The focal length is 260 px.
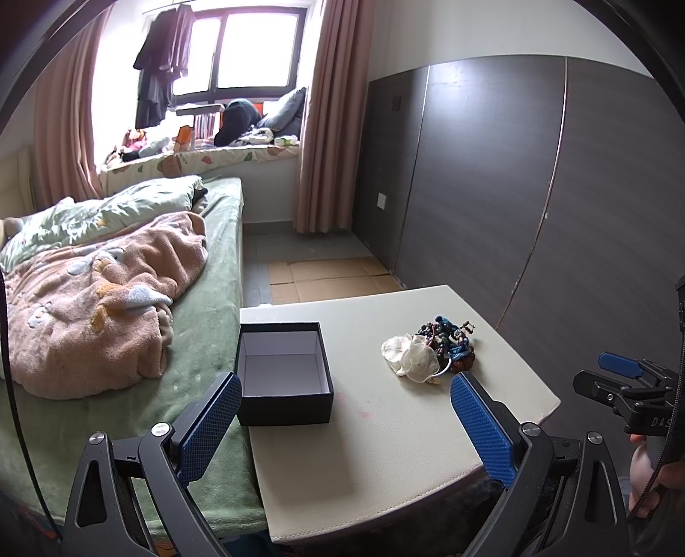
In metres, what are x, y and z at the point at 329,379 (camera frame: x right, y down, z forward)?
(-0.015, 0.083, 0.260)

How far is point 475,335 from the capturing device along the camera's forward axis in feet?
1.418

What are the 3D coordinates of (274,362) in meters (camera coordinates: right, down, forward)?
(-0.094, 0.087, 0.339)

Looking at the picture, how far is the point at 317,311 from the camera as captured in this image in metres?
0.453

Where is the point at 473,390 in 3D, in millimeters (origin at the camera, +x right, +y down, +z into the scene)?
(51, 36, 90)

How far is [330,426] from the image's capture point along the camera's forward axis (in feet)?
0.904

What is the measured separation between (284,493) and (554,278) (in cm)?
80.1

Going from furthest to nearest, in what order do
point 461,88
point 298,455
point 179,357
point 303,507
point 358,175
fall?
1. point 358,175
2. point 461,88
3. point 179,357
4. point 298,455
5. point 303,507

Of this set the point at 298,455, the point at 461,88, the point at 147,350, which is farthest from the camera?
the point at 461,88

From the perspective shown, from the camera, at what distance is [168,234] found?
1.549 feet

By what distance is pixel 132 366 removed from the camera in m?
0.252

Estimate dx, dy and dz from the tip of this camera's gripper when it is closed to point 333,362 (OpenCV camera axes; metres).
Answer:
(-0.015, 0.055, 0.230)

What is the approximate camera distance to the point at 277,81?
6.124 ft

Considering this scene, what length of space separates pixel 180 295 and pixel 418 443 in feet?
1.539

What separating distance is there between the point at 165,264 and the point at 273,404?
0.387 meters

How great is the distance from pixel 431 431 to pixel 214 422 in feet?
0.903

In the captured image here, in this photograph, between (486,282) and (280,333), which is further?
(486,282)

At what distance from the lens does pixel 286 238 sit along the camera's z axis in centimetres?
181.5

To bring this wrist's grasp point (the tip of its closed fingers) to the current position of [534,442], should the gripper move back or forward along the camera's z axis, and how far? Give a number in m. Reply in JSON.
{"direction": "back", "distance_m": 0.075}

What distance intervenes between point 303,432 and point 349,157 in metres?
1.718

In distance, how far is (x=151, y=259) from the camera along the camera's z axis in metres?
0.418

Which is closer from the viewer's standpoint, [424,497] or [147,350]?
[424,497]

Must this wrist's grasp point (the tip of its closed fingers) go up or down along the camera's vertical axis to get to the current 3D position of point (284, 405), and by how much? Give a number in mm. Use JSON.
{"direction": "down", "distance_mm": 72}

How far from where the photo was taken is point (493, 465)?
63mm

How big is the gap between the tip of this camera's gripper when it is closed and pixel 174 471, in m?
0.095

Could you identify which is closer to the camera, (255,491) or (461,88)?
(255,491)

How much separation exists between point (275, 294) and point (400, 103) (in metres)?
1.237
